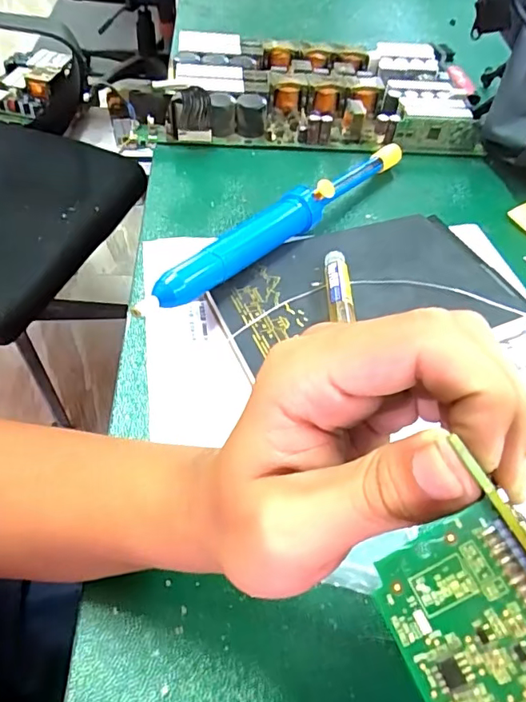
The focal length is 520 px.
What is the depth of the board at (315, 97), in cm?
59.0
